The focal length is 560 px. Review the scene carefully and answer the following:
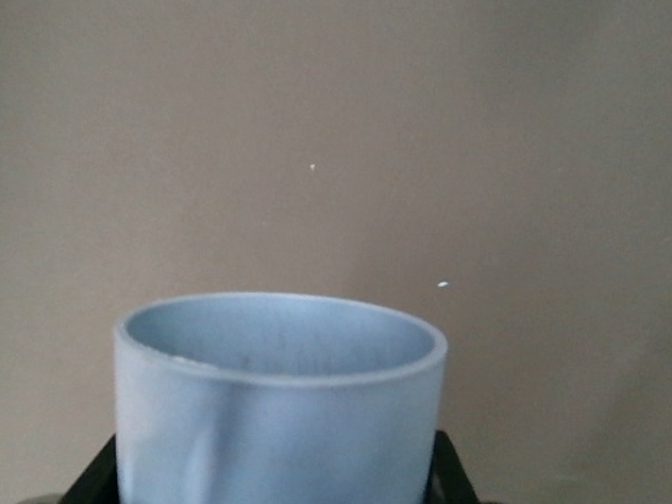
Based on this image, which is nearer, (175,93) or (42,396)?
(175,93)

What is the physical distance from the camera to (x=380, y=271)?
49.5 cm

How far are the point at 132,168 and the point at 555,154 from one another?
0.34 metres

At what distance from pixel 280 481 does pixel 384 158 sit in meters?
0.38

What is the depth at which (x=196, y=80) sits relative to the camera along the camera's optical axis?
0.43 m

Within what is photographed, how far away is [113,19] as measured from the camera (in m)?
0.41

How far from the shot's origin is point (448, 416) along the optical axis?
55.8 centimetres

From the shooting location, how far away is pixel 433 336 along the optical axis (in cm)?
20.0

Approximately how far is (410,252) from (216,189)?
174 mm

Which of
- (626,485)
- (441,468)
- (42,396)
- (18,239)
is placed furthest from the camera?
(626,485)

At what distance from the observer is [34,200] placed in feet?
1.50

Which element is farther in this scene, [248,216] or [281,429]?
[248,216]

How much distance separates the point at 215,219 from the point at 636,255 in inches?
14.35

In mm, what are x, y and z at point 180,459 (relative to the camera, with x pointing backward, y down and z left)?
(-102, 39, 29)

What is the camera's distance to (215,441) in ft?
0.32

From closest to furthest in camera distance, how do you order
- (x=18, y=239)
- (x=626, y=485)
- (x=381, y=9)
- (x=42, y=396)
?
1. (x=381, y=9)
2. (x=18, y=239)
3. (x=42, y=396)
4. (x=626, y=485)

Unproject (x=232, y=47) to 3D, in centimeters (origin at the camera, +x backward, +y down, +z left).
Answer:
(-42.0, -15.4, 7.8)

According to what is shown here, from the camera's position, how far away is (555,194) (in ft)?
1.55

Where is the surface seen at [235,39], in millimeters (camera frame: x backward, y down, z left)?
(-418, -159, 76)

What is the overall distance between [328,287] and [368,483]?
39.3cm

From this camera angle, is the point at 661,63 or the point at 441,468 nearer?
the point at 441,468

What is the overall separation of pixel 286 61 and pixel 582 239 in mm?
290

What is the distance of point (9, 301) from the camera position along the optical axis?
0.49m
